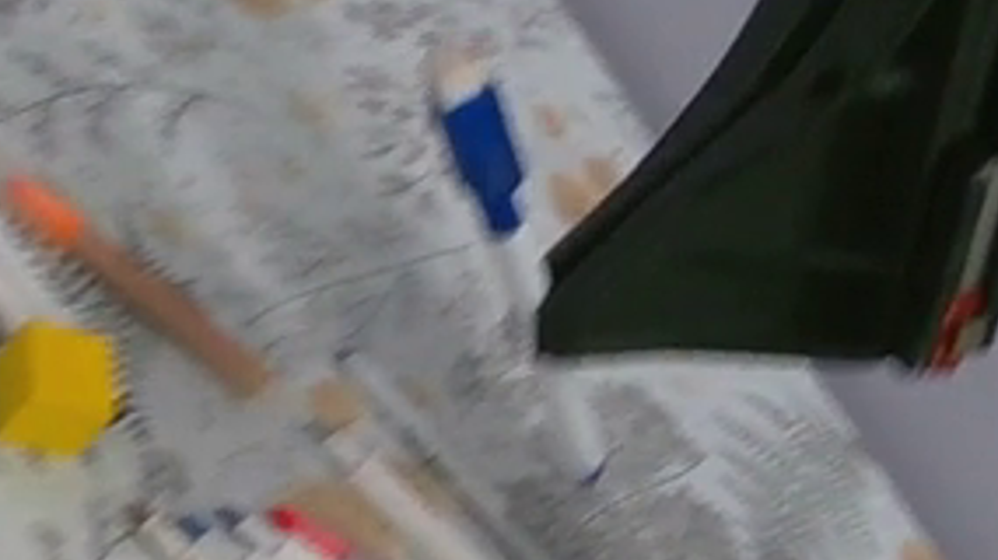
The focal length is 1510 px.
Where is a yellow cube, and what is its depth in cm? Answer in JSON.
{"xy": [50, 376], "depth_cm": 39.8}
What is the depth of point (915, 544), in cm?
71.6
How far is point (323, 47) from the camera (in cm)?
62.3
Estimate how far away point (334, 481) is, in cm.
48.5
